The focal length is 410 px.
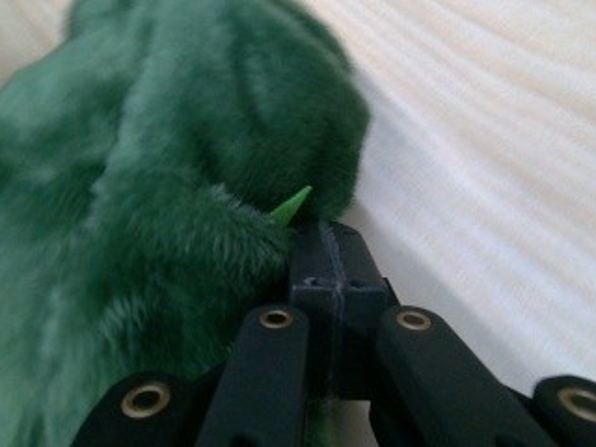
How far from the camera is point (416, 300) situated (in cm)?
12.0

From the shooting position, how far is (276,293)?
88 millimetres

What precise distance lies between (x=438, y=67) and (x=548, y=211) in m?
0.06

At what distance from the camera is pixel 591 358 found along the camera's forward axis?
106mm

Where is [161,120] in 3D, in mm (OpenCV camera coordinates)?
(-32, -24, 92)

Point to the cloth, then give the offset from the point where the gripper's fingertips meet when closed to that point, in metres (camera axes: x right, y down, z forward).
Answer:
(194, 231), offset (-0.026, -0.005, -0.029)

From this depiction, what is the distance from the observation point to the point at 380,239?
0.13 metres

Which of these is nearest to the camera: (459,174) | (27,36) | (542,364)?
(542,364)

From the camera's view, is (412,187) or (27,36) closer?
(412,187)

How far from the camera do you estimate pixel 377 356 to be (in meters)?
0.07

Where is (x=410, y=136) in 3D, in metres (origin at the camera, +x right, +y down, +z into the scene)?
(0.038, -0.030, 0.140)

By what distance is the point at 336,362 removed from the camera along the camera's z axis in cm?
7.8

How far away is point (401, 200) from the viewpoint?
13.2 centimetres

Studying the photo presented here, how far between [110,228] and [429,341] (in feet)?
0.21

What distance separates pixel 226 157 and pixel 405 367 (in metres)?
0.06

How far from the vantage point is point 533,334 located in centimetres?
11.1

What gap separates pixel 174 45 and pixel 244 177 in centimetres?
3.6

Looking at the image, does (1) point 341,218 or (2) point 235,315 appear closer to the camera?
(2) point 235,315
